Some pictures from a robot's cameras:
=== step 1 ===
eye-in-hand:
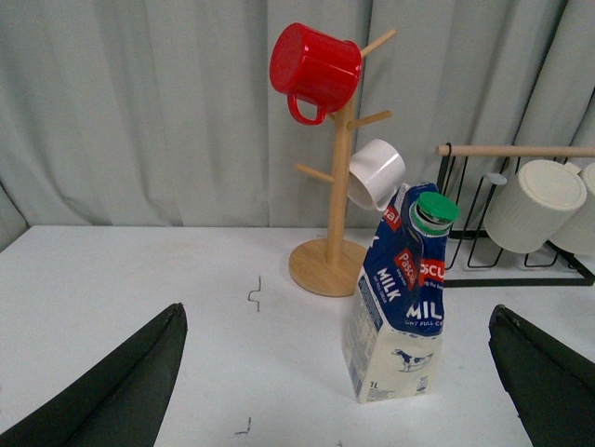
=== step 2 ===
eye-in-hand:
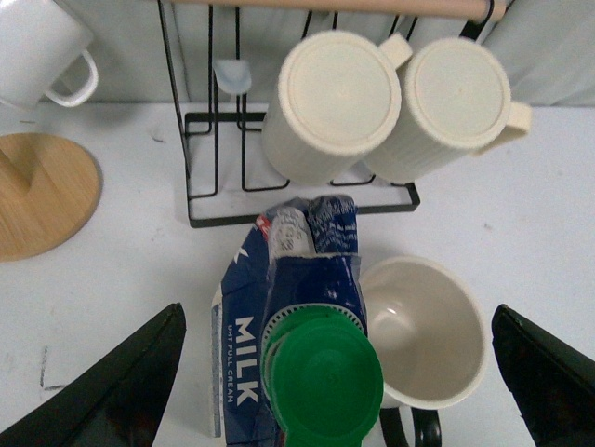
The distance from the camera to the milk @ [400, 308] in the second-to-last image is 0.303 metres.
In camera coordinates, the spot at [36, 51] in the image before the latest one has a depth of 0.461 metres.
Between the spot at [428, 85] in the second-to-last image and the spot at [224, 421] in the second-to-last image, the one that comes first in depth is the spot at [224, 421] in the second-to-last image.
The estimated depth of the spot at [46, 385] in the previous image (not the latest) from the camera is 0.376 metres.
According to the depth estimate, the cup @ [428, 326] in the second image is 0.292 metres from the camera.
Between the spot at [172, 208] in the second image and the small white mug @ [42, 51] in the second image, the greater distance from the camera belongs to the spot at [172, 208] in the second image.
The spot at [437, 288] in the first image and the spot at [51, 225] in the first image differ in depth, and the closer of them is the spot at [437, 288] in the first image.
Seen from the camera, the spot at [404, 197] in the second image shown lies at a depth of 0.389 metres.
